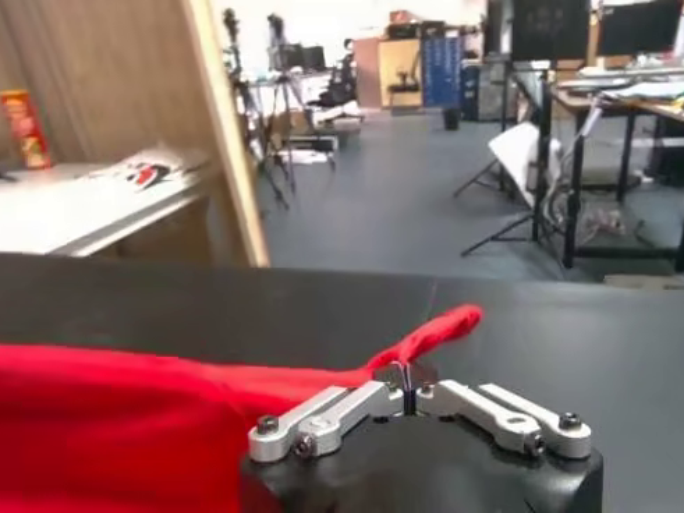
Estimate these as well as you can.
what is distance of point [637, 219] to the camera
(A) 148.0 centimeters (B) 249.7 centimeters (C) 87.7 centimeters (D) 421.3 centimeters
B
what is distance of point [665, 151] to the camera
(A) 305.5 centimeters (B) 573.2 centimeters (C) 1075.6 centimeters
A
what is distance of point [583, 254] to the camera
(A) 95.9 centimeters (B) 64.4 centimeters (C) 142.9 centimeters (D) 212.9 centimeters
D
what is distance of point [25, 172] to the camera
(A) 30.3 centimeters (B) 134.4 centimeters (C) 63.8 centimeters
B
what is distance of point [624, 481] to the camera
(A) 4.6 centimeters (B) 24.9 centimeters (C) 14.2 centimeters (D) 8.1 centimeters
B
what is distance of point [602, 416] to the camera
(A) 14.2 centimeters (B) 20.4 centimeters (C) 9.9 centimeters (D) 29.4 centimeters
D
